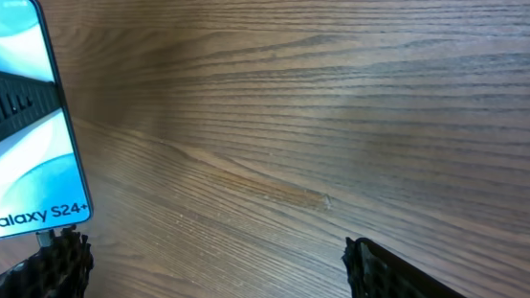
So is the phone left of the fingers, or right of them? Left.
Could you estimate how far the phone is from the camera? About 211 millimeters.
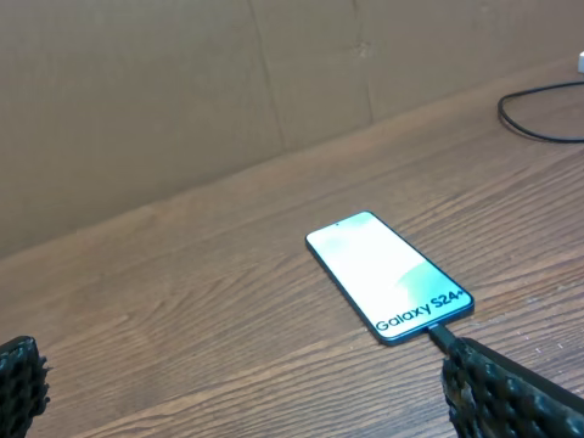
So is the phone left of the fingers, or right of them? Right.
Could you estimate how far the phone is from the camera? About 308 millimeters.
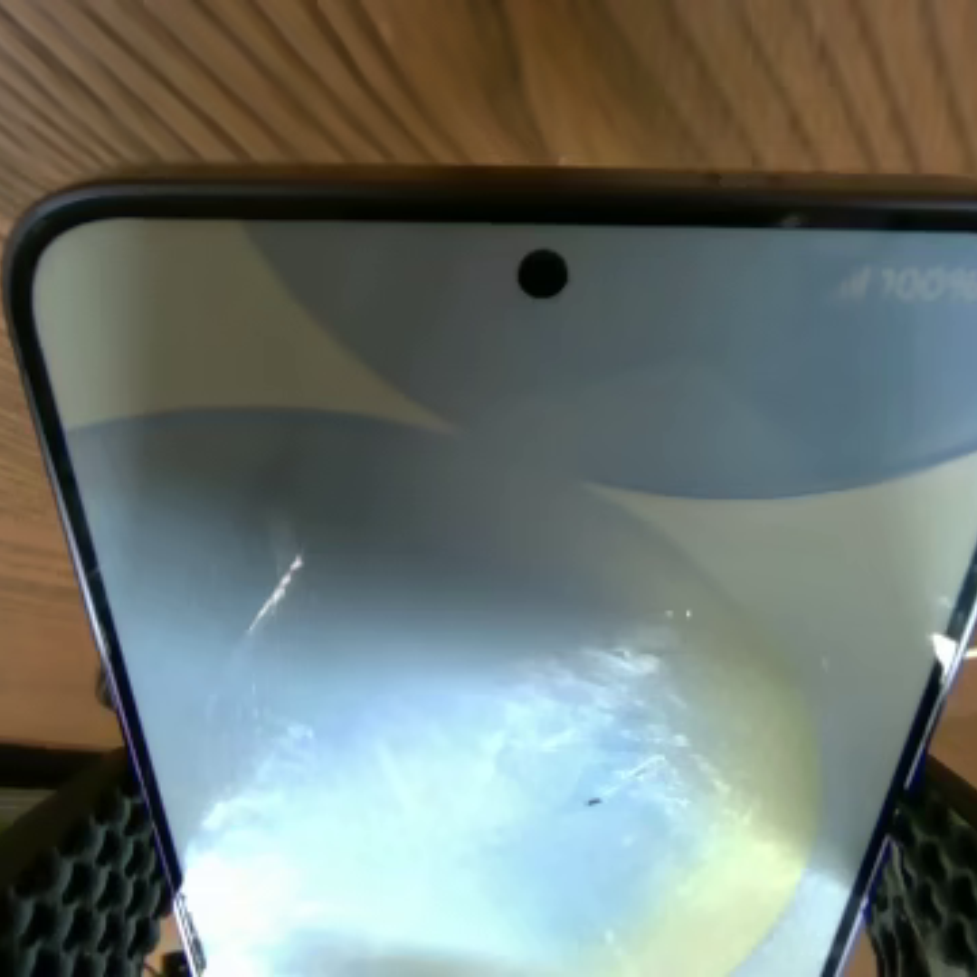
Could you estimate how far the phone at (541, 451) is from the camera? About 69 millimeters.
